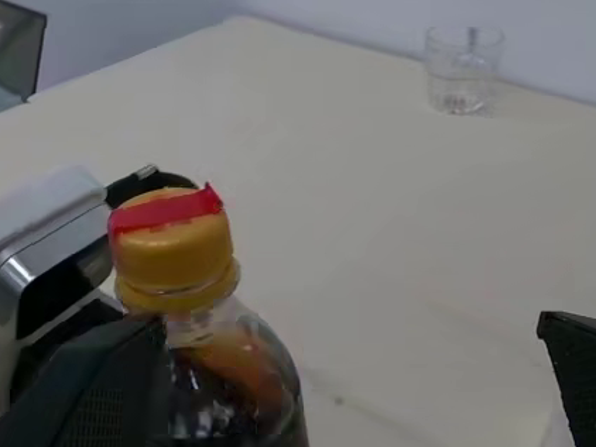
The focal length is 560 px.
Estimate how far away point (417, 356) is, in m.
0.348
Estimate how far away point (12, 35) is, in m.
0.900
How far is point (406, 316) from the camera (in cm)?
37.5
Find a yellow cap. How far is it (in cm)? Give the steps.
Location: (173, 268)
Opposite edges: (115, 280), (231, 255)
Span in the image = √((231 - 115)² + (280 - 255)²) = 119 px
True span ≈ 2.9 cm
Distance from the camera = focal length × true span / span in the image = 560 × 2.9 / 119 = 13.6 cm
